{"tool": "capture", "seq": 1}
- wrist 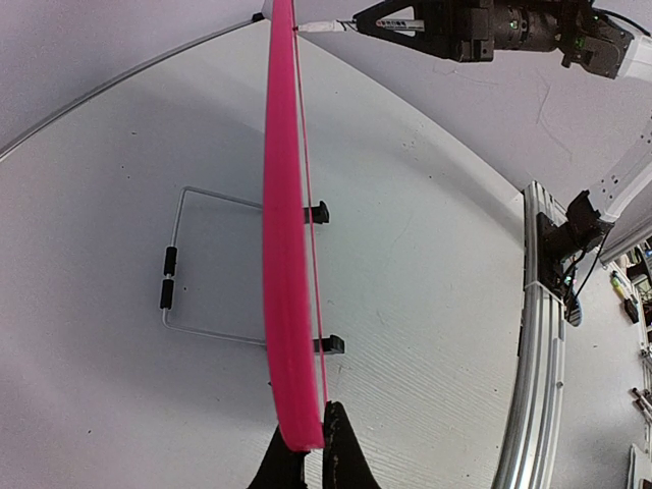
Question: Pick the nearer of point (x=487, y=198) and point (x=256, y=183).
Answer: point (x=256, y=183)

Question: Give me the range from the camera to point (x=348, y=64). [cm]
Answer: 67.4

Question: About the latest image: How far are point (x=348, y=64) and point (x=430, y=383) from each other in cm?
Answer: 62.4

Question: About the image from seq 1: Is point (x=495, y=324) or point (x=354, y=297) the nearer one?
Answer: point (x=354, y=297)

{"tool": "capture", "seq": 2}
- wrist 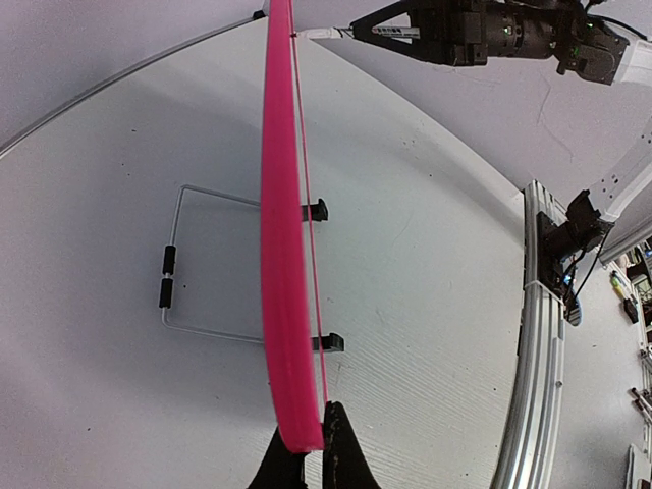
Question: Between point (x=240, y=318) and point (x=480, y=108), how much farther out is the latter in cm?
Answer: 32.3

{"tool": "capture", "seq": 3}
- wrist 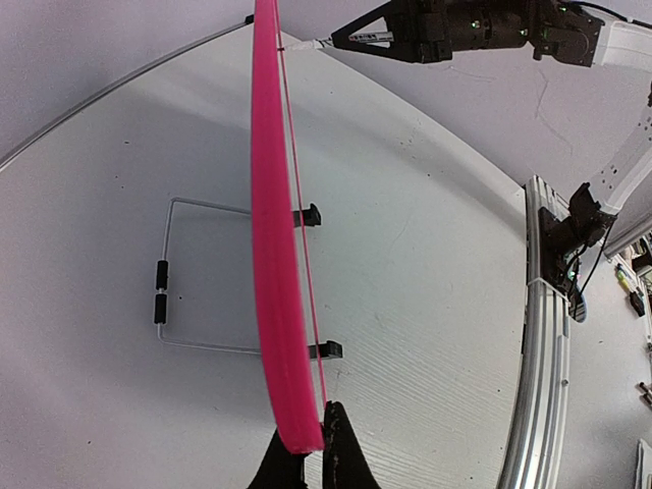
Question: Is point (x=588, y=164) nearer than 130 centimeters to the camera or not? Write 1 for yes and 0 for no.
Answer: 1

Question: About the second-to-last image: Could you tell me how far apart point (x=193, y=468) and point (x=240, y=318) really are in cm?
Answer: 14.5

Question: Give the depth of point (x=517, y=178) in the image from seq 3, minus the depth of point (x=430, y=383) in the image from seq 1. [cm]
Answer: 34.7

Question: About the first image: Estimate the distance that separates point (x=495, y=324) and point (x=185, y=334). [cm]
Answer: 40.6

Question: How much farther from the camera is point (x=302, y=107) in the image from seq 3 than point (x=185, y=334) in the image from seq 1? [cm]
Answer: 24.2

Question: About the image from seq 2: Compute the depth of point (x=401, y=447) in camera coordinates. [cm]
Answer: 30.4

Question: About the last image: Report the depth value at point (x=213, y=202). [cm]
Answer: 37.8

